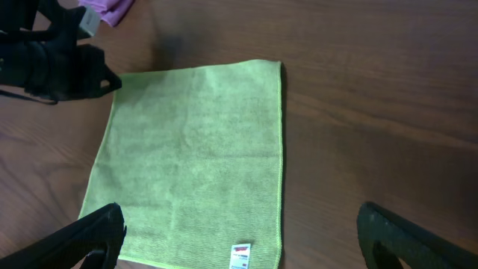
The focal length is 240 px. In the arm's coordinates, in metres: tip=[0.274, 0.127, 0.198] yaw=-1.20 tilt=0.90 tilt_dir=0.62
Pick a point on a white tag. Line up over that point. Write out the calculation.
White tag: pixel (240, 249)
Where the gripper would land: (292, 238)
Offset right in the picture ≈ -0.062 m
Offset up in the picture ≈ -0.013 m
Picture right, in the arm's axes = (cos(yaw), sin(yaw)) = (cos(-1.20), sin(-1.20)) = (0.362, -0.932)
Picture up, in the arm's axes = (-sin(yaw), cos(yaw)) = (0.932, 0.362)
Move = offset right * picture right + offset up * picture up = -0.062 * (0.362, -0.932) + (-0.013) * (0.932, 0.362) = (-0.035, 0.053) m
Goal = tip + move = (0.274, 0.127) + (-0.035, 0.053) = (0.239, 0.180) m
Distance to move = sqrt((-0.035)^2 + 0.053^2) = 0.064 m
Lined up already (within 0.02 m)? 0.064 >= 0.02, so no
